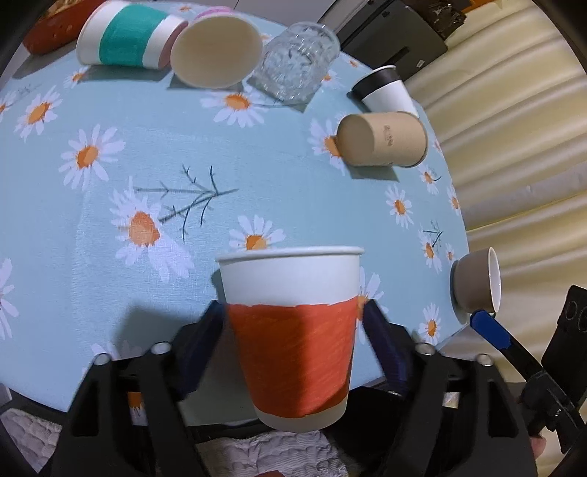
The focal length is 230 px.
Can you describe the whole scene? A table covered with a light blue daisy-print cloth has several cups lying or standing near its far edge. In the foreground, a white cup with an orange band is between the black jaws of a gripper. Cream-coloured fabric hangs in folds on the right.
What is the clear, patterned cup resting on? It is resting on the light blue tablecloth printed with daisies.
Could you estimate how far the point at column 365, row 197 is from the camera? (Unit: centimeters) 21.6 cm
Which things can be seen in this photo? There are several cups, including a clear one, a blue daisy-print tablecloth, cream-coloured folded fabric and black gripper parts.
